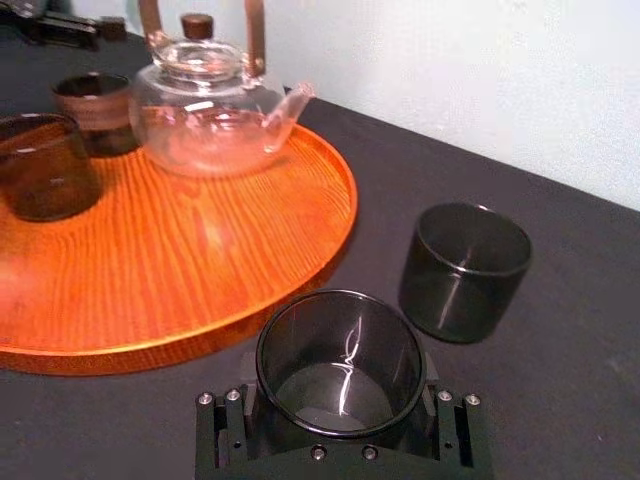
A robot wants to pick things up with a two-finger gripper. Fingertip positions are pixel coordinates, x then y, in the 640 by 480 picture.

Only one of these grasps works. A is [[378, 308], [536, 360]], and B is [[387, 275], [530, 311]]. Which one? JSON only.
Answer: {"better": "B", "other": "slips"}

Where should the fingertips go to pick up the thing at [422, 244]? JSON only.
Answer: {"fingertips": [[392, 247], [533, 300]]}

